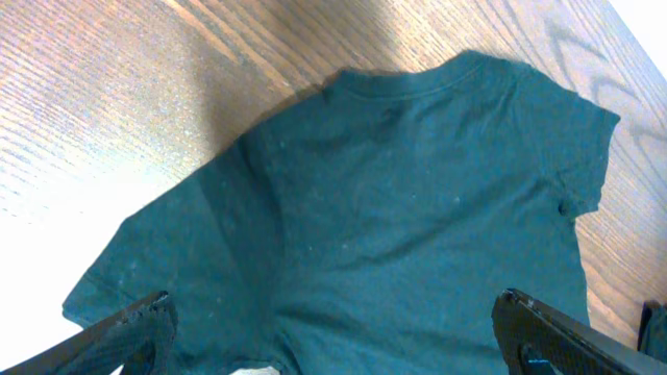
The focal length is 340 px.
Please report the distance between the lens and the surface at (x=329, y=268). About 0.290 m.
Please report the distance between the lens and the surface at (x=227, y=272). About 0.257 m.
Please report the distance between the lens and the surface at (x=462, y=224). About 0.348 m.
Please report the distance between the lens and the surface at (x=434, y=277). About 0.336 m.
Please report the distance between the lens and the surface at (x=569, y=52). About 0.401 m.
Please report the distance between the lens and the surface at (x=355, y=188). About 0.298 m.
